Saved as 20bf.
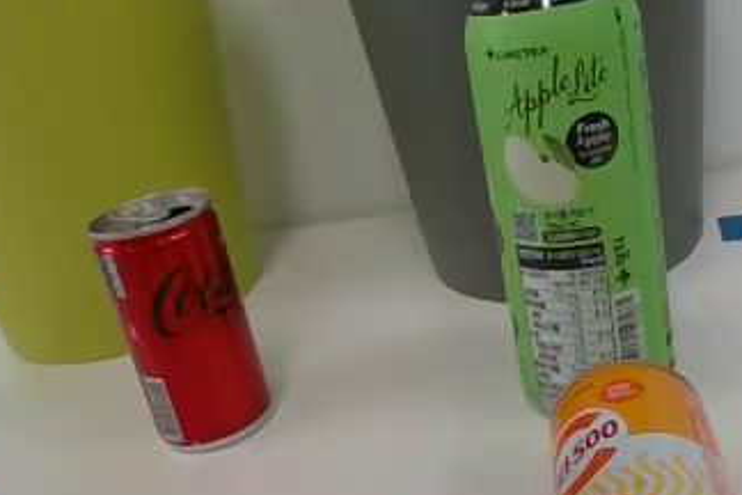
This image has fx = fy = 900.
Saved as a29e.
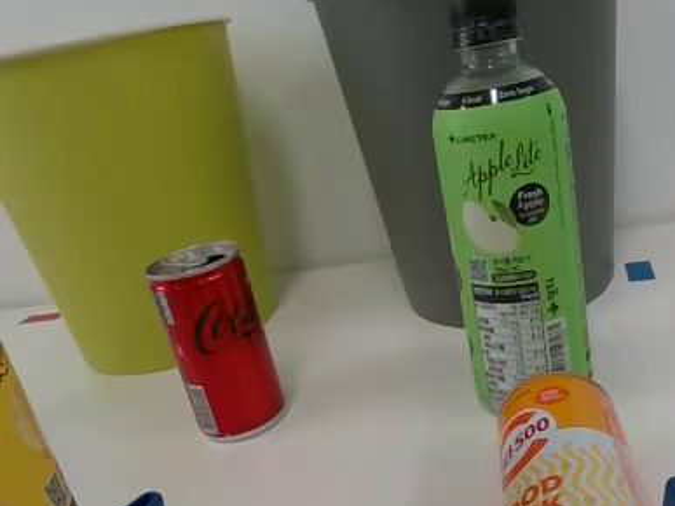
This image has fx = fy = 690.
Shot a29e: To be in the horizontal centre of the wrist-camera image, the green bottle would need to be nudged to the left.
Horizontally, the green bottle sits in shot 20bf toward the right.
